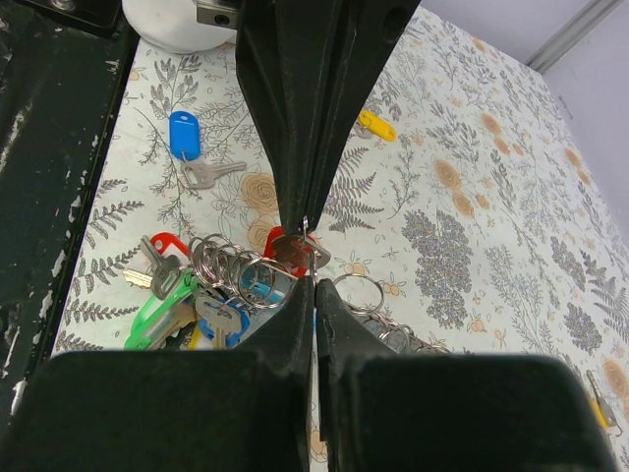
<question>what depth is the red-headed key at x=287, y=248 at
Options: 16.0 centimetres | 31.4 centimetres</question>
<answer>16.0 centimetres</answer>
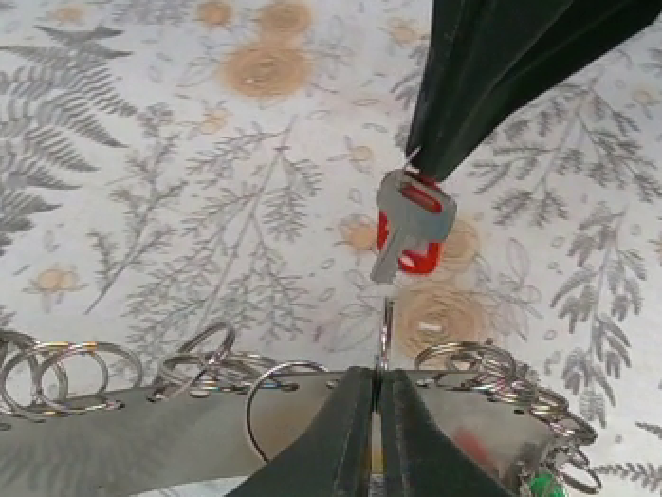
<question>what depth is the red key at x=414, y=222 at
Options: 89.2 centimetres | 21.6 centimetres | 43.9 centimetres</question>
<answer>21.6 centimetres</answer>
